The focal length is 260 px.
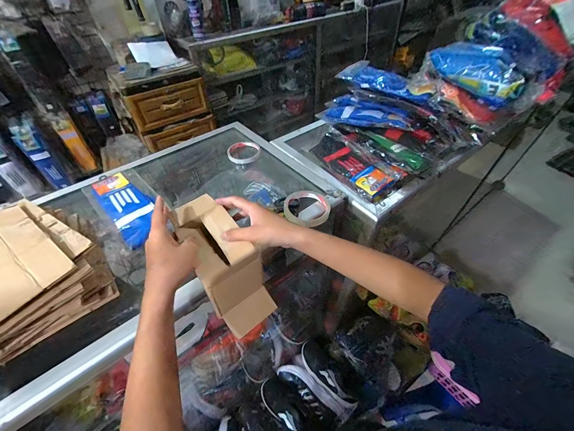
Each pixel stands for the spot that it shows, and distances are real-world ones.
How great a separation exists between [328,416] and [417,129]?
0.970 metres

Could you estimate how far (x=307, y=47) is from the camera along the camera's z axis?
76.46 inches

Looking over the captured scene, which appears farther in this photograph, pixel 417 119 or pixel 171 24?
pixel 171 24

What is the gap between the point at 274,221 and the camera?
14.78 inches

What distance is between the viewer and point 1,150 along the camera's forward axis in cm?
136.1

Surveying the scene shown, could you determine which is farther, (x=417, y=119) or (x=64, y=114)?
(x=64, y=114)

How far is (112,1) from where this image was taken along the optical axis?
1.344 metres

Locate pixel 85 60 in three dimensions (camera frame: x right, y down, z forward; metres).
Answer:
(-1.087, -0.838, 1.403)

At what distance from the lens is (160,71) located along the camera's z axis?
1.403m

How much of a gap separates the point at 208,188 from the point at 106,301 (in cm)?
34.8

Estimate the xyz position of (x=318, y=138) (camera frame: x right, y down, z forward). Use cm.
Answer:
(8.5, -20.9, 70.7)

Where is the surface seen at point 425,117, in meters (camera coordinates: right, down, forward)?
(0.315, -0.224, 0.593)

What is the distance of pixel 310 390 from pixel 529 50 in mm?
1266

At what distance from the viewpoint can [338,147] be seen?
26.38 inches

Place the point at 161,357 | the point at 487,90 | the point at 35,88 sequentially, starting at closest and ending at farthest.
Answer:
1. the point at 161,357
2. the point at 487,90
3. the point at 35,88

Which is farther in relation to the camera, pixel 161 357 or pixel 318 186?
pixel 318 186

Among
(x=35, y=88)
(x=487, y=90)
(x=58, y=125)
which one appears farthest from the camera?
(x=58, y=125)

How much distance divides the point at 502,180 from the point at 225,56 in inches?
94.92

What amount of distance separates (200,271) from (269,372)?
85.1 cm

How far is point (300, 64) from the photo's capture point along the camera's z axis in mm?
2010

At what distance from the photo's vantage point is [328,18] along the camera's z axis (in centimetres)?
196.5

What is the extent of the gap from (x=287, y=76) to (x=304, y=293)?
1.680m

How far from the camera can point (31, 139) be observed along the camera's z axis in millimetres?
1357
